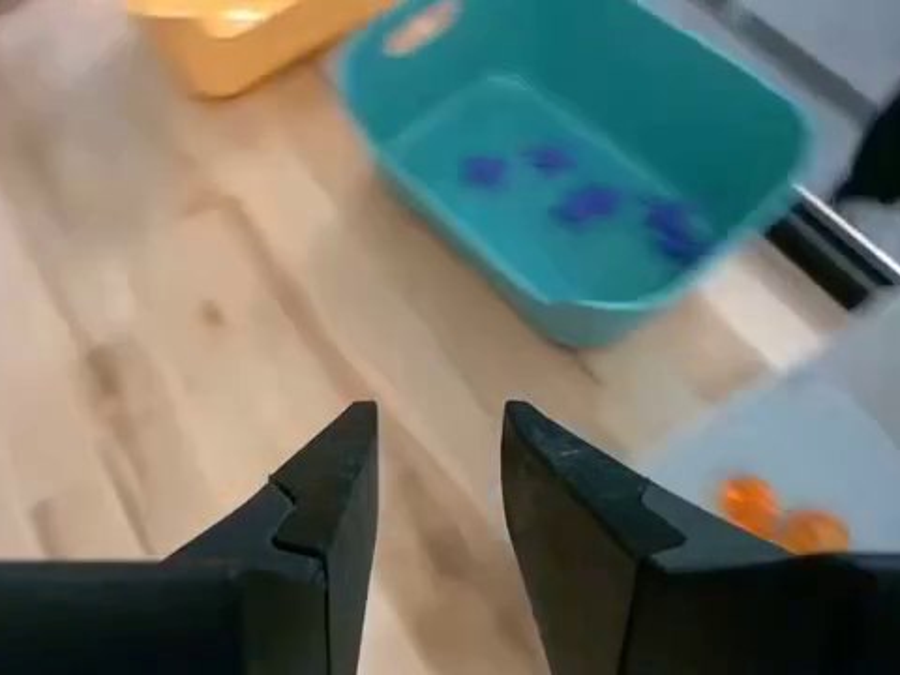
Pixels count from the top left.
[request] To centre the teal bin seen at (591, 150), which direction would be productive to pan, left or right?
[reply] right
[request] If the teal bin seen at (591, 150) were knocked straight sideways toward the farther of the photo's left and right edges, which edge would it head for, left or right?
[reply] left
[request] If the yellow bin seen at (224, 40) swapped spots with whatever lies at the centre of the frame, would the centre item head left or right?
[reply] left
